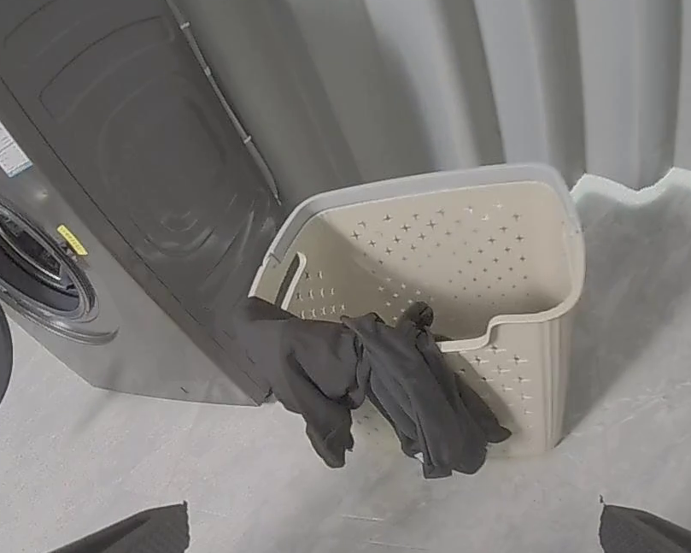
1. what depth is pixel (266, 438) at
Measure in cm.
81.5cm from the camera.
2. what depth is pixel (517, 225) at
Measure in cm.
57.8cm from the camera.
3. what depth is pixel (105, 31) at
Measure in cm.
56.5cm from the camera.
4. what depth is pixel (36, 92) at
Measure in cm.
47.4cm from the camera.
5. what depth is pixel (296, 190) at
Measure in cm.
108.3cm from the camera.
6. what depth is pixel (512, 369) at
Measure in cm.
43.7cm from the camera.
